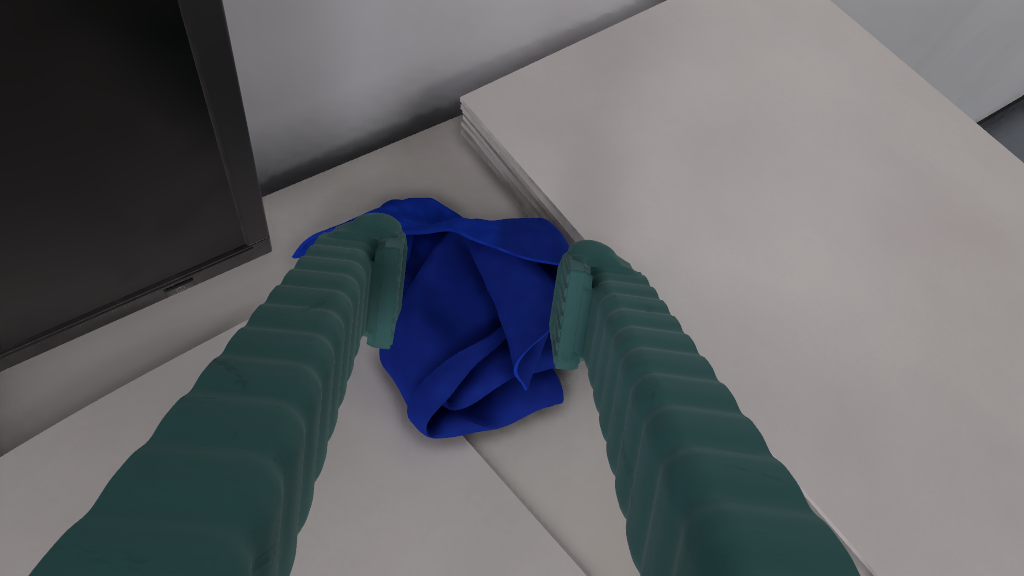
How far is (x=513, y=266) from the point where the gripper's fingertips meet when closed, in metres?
0.046

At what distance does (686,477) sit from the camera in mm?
126

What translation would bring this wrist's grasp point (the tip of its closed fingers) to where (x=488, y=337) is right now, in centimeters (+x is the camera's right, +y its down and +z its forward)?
(0.3, 2.2, 3.6)

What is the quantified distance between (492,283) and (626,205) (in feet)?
0.317

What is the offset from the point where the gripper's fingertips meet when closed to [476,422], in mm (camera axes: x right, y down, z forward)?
(-3, 61, 40)

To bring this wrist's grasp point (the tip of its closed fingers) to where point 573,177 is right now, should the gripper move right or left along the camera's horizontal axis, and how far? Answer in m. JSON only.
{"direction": "right", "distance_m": 0.046}

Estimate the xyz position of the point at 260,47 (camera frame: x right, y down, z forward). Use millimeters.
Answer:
(-113, -108, 338)

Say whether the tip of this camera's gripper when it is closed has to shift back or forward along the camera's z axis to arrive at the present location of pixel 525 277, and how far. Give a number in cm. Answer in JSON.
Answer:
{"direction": "forward", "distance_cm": 3.9}

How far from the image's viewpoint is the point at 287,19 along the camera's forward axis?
33.4cm

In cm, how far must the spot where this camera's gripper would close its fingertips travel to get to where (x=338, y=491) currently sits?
10.7

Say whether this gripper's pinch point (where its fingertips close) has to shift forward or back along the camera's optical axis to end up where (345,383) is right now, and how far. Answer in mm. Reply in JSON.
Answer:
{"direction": "back", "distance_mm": 98}

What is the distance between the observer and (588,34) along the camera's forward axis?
478 millimetres

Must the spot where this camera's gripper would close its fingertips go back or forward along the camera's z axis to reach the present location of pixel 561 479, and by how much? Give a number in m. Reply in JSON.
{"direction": "forward", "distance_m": 0.043}

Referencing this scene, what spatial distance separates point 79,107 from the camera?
0.622 ft

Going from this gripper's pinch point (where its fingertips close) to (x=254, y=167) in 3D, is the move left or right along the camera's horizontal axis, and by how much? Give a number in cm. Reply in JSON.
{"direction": "left", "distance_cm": 7.5}

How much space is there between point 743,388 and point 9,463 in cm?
31.2

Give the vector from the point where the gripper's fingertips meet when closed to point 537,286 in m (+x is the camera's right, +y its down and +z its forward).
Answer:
(0.025, -0.001, 0.037)

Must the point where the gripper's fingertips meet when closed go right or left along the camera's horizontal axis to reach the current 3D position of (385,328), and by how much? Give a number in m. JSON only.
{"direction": "left", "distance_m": 0.032}

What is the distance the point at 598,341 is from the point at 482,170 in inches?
8.10

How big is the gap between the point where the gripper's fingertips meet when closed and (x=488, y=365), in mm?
53
